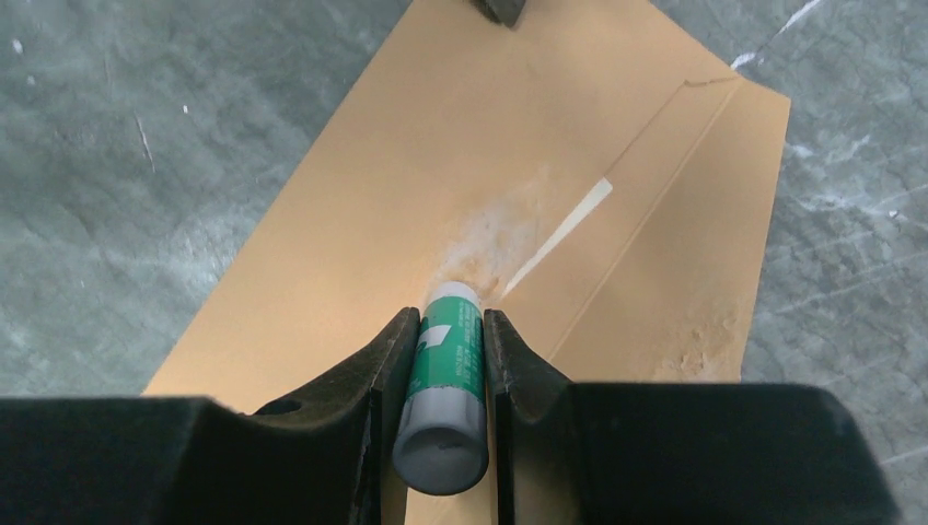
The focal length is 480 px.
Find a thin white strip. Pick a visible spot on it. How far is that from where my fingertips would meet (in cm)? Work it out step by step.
Where the fingertips would meet: at (454, 320), depth ~ 14.9 cm
Thin white strip: at (601, 190), depth ~ 16.9 cm
Forward = object depth - fingertip depth = 16.9 - 14.9 = 2.0 cm
Right of the fingertips ~ 5.2 cm
Down from the fingertips ~ -4.3 cm
Straight-line distance = sqrt(forward**2 + right**2 + down**2) = sqrt(2.0**2 + 5.2**2 + (-4.3)**2) = 7.0 cm
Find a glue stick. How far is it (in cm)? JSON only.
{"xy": [439, 448], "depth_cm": 9.6}
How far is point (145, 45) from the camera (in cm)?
15.4
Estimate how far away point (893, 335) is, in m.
0.19
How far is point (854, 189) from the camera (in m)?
0.18
